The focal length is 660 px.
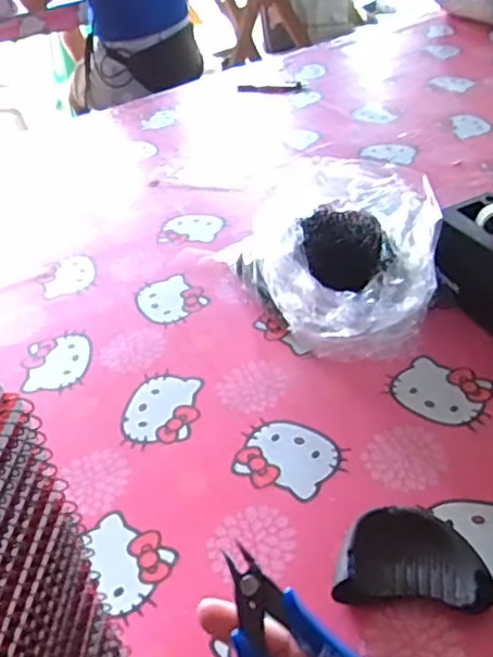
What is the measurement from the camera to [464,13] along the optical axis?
1.318 metres

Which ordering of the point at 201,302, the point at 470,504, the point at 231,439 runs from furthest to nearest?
the point at 201,302
the point at 231,439
the point at 470,504

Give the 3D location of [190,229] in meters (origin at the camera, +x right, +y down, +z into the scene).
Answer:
(-0.075, -0.132, 0.866)

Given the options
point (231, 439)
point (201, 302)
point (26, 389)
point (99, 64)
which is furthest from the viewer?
point (99, 64)

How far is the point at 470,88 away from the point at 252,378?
76.1cm

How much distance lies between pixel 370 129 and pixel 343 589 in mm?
736

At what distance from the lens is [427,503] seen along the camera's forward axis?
0.543m

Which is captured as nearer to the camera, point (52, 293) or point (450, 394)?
point (450, 394)

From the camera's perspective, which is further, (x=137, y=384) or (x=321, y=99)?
(x=321, y=99)

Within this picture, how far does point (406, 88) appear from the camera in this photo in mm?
1173

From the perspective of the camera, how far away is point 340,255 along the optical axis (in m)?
0.671

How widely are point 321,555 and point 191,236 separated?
0.466 m

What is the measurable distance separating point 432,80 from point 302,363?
0.730m

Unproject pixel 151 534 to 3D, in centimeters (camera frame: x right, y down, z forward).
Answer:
(-7.6, 16.2, 54.1)

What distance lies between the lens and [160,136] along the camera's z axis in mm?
1112

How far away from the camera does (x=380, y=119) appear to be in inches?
40.55

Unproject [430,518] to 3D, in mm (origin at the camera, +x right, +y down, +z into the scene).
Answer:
(133, 136, 500)

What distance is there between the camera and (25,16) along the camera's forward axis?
178.3cm

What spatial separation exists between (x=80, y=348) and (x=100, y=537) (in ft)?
0.747

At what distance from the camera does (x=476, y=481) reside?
1.811 feet

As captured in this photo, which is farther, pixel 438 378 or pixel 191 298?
pixel 191 298

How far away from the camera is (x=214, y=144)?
41.73 inches

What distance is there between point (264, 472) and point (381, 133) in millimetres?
635
